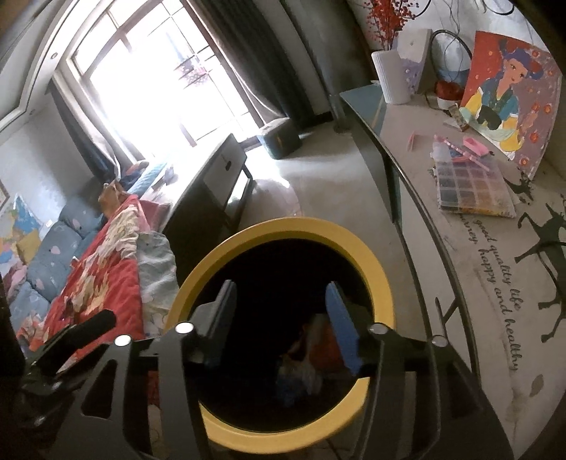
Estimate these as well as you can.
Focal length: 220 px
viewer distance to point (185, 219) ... 84 centimeters
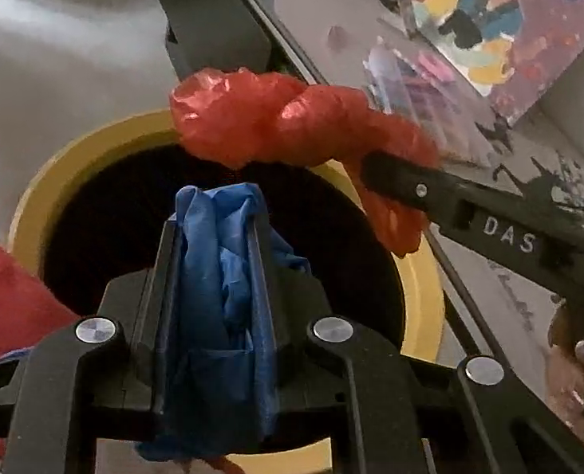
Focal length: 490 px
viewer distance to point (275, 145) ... 22 centimeters
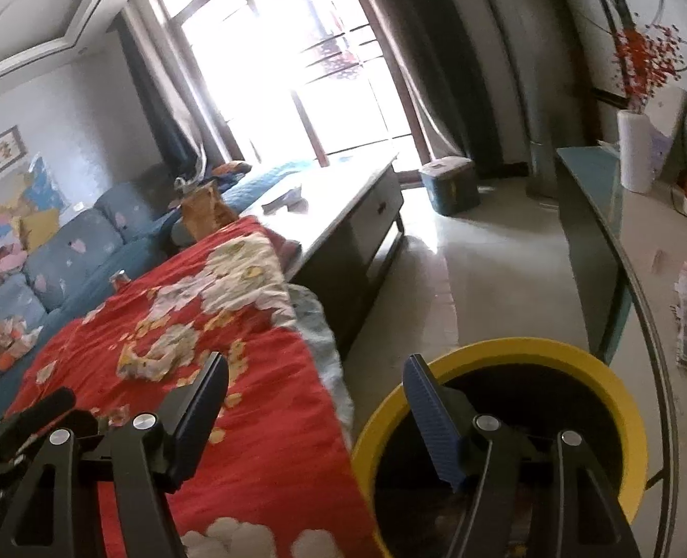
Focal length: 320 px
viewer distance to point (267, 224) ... 116 centimeters
